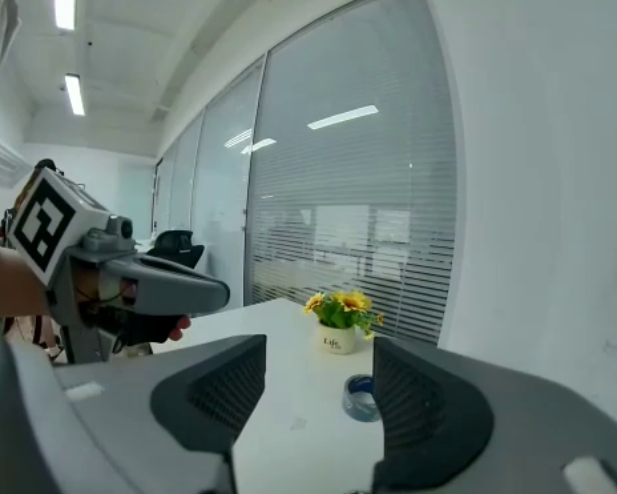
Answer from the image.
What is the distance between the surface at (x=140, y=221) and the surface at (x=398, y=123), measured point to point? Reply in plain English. They're about 489.5 cm apart.
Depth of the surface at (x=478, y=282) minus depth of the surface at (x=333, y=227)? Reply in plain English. My estimate is -36.6 cm.
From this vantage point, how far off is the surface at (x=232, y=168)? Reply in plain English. Depth: 133.9 cm.
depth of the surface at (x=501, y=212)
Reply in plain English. It's about 39.7 cm away.
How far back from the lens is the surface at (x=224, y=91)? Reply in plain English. Roughly 156.0 cm from the viewpoint.
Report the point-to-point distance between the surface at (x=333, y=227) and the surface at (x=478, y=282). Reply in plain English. I'd say 54.7 cm.
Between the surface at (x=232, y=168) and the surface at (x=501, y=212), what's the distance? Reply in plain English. About 149.8 cm.
